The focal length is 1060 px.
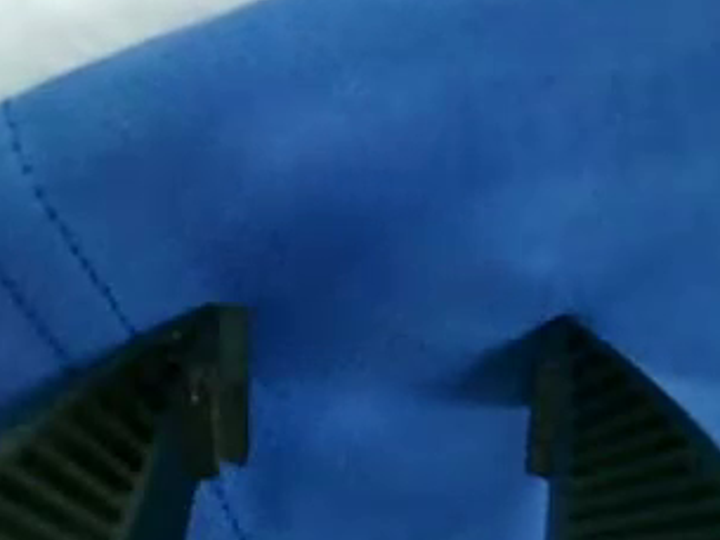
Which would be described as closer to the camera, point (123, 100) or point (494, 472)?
point (123, 100)

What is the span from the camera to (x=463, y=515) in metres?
0.143

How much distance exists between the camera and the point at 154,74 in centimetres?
11.5

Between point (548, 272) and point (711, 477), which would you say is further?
point (548, 272)

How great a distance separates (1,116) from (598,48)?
0.068m

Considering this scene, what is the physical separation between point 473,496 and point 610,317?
0.030m

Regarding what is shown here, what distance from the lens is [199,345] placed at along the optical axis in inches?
4.65

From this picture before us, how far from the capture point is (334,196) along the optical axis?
0.392ft

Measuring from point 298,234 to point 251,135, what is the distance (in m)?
0.014

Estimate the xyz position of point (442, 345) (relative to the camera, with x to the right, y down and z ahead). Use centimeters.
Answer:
(1.0, 0.9, 13.2)

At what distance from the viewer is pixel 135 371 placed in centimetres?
11.5

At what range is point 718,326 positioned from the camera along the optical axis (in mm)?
134

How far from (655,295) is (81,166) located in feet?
0.229

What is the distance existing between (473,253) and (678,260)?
0.082 ft

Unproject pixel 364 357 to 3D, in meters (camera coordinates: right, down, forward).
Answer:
(0.001, 0.011, 0.133)

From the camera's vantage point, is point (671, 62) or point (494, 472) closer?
point (671, 62)

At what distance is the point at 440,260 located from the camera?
0.127 m

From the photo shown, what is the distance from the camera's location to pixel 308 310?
128 millimetres

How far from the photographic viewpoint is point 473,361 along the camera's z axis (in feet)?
0.439

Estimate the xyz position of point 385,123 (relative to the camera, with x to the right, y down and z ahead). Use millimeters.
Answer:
(3, -16, 116)

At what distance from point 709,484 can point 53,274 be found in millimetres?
71
